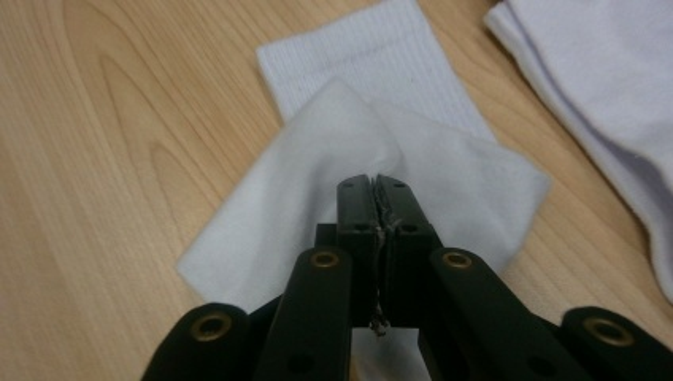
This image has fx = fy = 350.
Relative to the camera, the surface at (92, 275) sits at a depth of 116 millimeters.
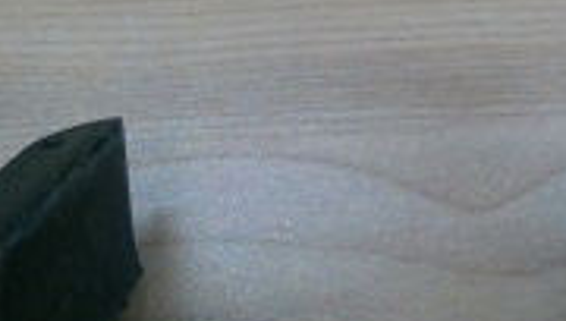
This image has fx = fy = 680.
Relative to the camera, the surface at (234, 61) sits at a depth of 124 millimeters.
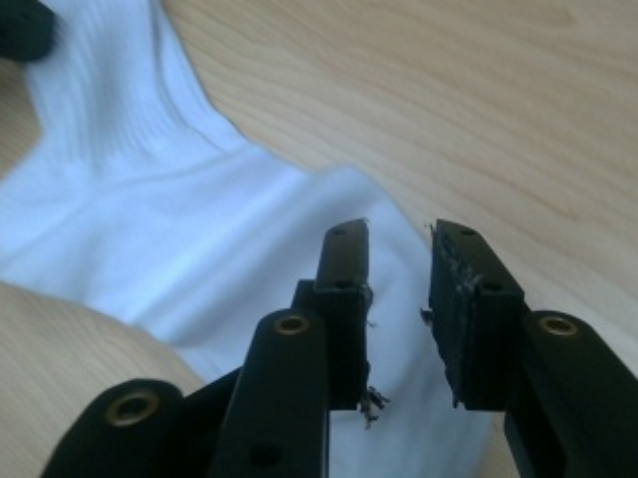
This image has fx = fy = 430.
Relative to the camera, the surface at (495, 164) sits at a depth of 172 millimeters.
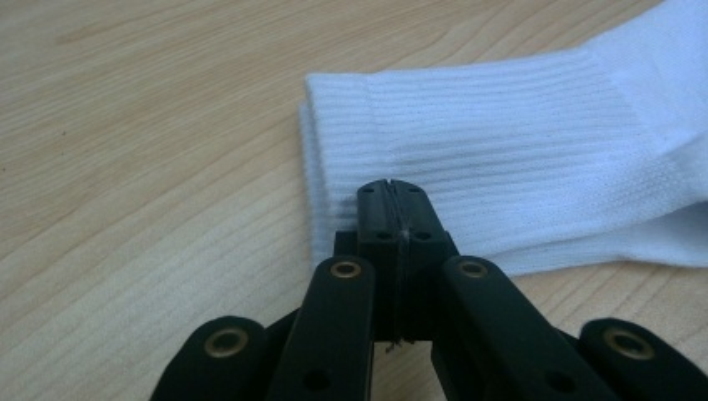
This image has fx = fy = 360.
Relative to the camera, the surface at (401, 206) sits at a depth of 89 millimeters.
